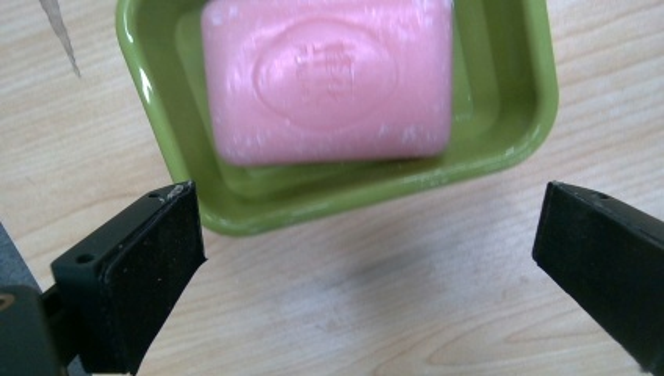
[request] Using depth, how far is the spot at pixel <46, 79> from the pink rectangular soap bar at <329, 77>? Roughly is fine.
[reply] 13 centimeters
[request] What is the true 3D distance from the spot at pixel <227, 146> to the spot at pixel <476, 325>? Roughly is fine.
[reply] 14 centimeters
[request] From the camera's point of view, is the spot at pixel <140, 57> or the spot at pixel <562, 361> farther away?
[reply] the spot at pixel <562, 361>
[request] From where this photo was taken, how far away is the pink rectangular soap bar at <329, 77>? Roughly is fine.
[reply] 10 centimeters
